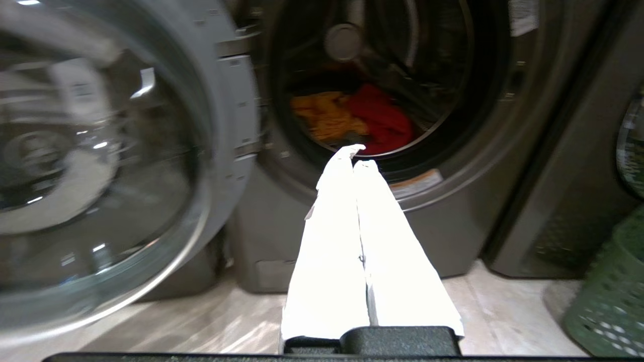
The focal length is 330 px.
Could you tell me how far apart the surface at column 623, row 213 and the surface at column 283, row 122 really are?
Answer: 0.832 metres
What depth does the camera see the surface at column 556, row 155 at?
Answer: 0.699 metres
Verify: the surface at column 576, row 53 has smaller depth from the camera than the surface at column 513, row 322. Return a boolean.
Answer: true
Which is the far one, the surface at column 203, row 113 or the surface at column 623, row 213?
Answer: the surface at column 623, row 213
